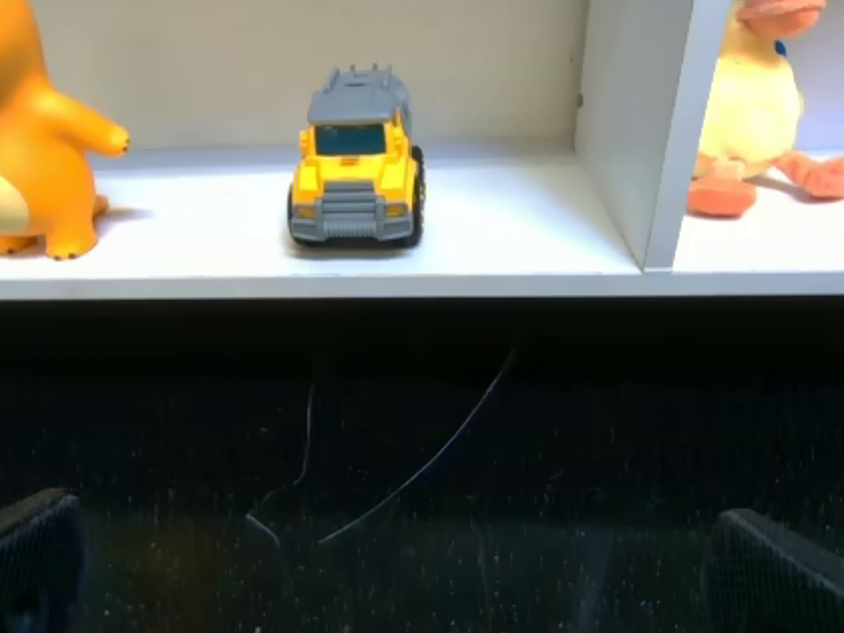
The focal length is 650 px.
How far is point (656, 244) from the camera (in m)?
0.28
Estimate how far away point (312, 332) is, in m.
0.43
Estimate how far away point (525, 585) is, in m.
0.26
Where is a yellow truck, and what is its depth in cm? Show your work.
Pixel: (358, 191)
Opposite edges: (356, 71), (356, 238)
Size in the image = 238 - 71 = 167 px
Real size ≈ 7.9 cm
Depth = focal length * real size / size in the image = 650 * 7.9 / 167 = 30.7 cm
